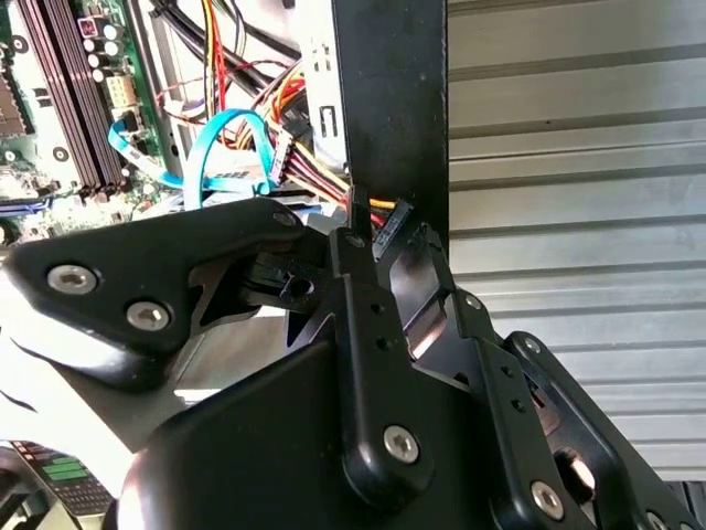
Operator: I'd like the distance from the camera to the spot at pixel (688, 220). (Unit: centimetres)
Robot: 33.1 centimetres.
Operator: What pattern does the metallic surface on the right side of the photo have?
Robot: It has a series of parallel, roughly horizontal grooves or ridges.
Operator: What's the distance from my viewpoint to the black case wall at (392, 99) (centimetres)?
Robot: 14.6 centimetres.
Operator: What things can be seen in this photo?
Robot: A black gripper, a green circuit board, a flat blue cable, multicoloured wires, a black panel and a ridged silver surface are in view.
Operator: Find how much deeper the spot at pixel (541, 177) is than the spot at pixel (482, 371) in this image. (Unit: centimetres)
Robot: 23.4 centimetres.
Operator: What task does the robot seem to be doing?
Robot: Handling cables inside a computer
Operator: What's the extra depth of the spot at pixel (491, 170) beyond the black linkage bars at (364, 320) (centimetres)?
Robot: 23.7 centimetres.
